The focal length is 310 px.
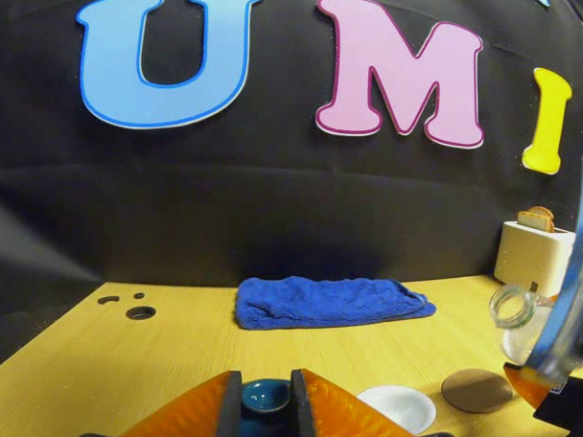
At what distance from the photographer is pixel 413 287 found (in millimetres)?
637

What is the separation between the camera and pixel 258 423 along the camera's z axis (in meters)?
0.10

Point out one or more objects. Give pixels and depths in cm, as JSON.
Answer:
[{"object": "bench", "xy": [104, 371], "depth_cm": 29.4}, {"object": "dark blue lid", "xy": [266, 400], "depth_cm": 11.5}, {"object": "round coaster", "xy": [477, 390], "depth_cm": 26.9}]

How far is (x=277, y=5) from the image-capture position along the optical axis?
1.368 feet

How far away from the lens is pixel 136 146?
46.0 cm

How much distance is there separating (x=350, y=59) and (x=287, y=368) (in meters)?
0.55

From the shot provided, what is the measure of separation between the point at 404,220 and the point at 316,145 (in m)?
0.25

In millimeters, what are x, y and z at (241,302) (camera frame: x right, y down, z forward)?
(-84, 161, 505)

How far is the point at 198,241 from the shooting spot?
22.27 inches

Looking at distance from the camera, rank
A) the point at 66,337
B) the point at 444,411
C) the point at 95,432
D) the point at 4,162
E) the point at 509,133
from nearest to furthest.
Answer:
1. the point at 95,432
2. the point at 444,411
3. the point at 66,337
4. the point at 4,162
5. the point at 509,133

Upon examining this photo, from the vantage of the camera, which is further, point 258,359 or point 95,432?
point 258,359

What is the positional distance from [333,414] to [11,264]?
2.298ft

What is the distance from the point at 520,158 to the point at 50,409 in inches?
37.82

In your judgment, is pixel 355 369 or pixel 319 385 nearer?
pixel 319 385

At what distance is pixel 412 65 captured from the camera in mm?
482

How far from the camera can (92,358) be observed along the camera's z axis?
316 millimetres

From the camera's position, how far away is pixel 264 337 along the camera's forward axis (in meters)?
0.44

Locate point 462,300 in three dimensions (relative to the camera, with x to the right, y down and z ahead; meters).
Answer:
(0.366, 0.189, 0.564)
